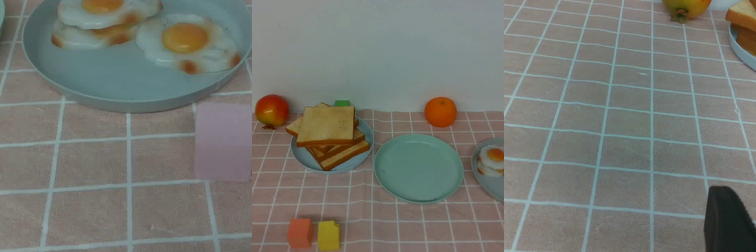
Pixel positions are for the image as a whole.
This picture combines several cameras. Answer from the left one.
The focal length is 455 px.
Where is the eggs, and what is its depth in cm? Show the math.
Position in the image: (186, 41)
Opposite edges: (136, 43), (235, 43)
Span in the image = 235 - 136 = 99 px
Real span ≈ 8.1 cm
Distance = focal length · real span / span in the image = 455 · 8.1 / 99 = 37.2 cm
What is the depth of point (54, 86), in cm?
31.9
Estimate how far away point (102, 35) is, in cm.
37.4
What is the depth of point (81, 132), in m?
0.307
